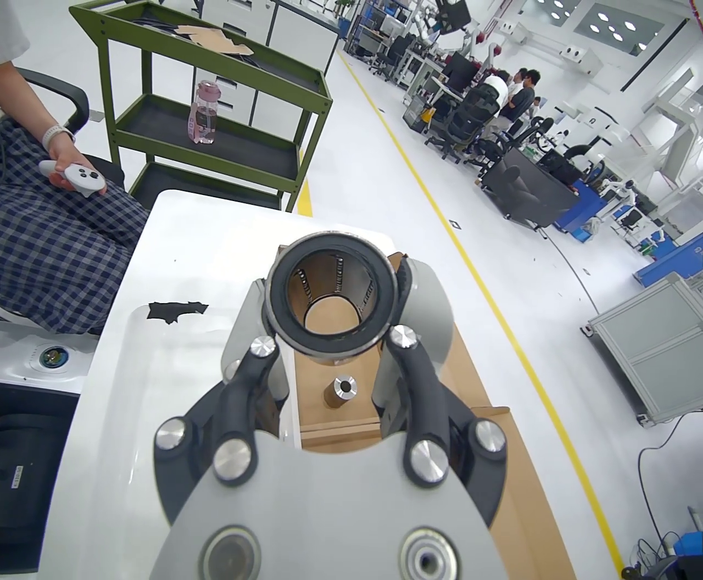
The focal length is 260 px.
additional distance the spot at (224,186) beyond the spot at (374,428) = 3 feet
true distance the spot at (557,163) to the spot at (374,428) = 12 feet
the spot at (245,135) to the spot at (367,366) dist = 4 feet
